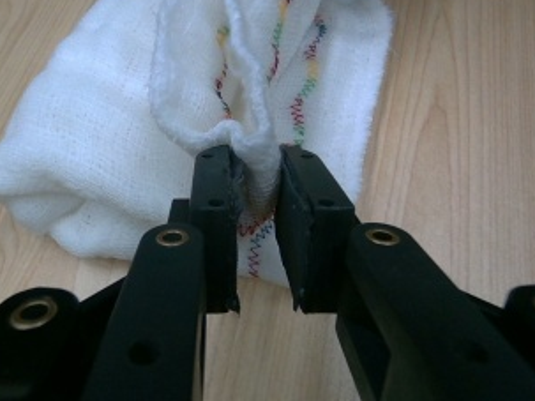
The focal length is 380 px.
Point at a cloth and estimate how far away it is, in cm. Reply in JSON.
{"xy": [200, 62], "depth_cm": 11.1}
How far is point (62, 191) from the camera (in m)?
0.129
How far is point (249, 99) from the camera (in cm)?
10.3
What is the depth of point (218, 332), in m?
0.128
